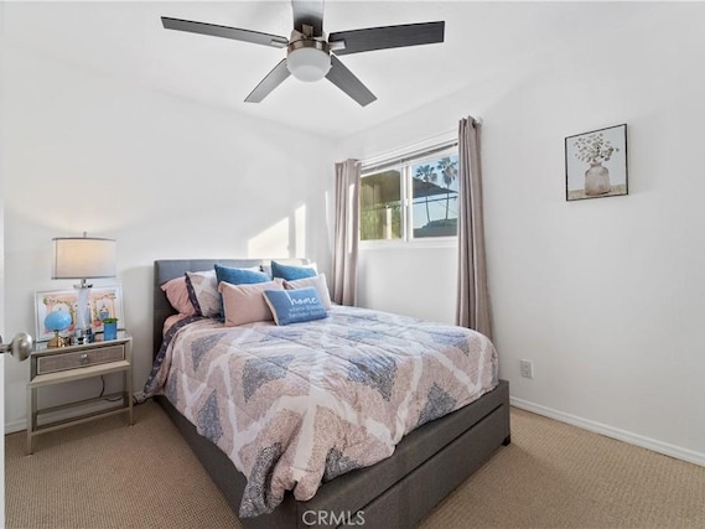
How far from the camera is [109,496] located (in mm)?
1629

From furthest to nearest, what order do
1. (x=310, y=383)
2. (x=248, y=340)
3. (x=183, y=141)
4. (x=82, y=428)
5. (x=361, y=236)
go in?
(x=361, y=236)
(x=183, y=141)
(x=82, y=428)
(x=248, y=340)
(x=310, y=383)

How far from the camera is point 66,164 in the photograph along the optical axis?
8.15 ft

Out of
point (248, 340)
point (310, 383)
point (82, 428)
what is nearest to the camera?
point (310, 383)

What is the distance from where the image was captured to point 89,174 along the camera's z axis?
8.48 feet

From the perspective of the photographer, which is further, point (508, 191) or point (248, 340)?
point (508, 191)

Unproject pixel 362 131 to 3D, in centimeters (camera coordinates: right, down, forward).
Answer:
(11, -154, 399)

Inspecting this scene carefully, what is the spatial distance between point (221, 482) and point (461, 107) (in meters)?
3.25

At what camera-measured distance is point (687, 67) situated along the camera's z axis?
204 centimetres

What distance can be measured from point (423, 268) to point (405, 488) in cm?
219

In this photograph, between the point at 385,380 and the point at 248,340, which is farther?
the point at 248,340

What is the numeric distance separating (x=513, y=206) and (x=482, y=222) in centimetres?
26

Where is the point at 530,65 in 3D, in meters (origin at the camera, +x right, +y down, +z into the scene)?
(1.34, -1.50, 2.64)

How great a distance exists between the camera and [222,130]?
131 inches

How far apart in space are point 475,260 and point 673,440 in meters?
1.57

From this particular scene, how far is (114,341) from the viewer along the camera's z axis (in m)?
2.30

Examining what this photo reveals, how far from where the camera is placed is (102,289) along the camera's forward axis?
102 inches

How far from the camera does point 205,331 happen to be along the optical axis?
222cm

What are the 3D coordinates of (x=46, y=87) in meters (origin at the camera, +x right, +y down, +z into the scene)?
(-2.23, -1.29, 2.41)

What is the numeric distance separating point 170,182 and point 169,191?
8cm

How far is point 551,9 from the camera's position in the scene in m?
2.12

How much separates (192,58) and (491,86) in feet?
7.71

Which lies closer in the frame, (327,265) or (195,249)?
(195,249)
